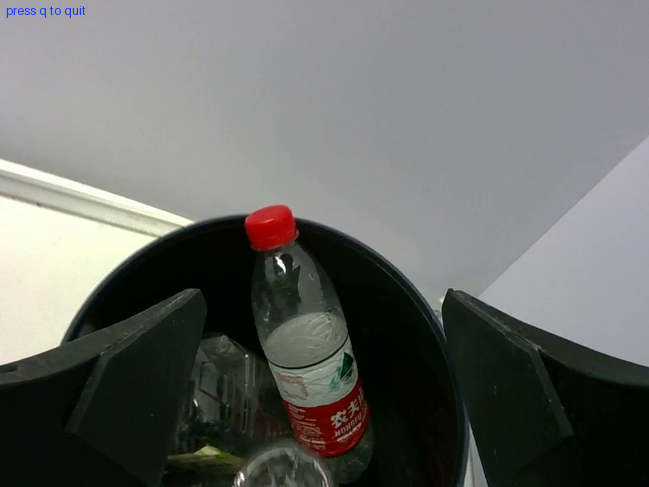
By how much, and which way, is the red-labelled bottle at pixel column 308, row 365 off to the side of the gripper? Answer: 0.008 m to the left
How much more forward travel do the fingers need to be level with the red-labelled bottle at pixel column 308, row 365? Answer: 0.029 m
